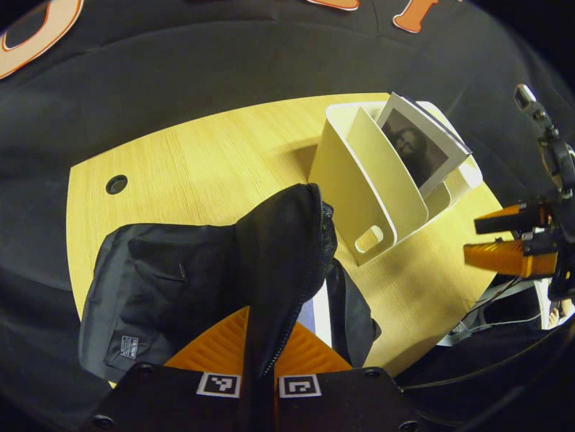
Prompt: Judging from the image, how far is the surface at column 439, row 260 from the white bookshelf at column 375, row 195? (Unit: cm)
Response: 29.6 cm.

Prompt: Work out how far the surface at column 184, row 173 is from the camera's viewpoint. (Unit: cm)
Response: 43.9 cm.

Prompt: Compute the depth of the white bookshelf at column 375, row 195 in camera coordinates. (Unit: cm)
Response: 29.1 cm.

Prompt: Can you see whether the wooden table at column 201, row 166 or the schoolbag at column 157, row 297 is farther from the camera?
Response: The wooden table.

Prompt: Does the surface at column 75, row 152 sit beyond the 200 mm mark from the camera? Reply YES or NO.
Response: YES.

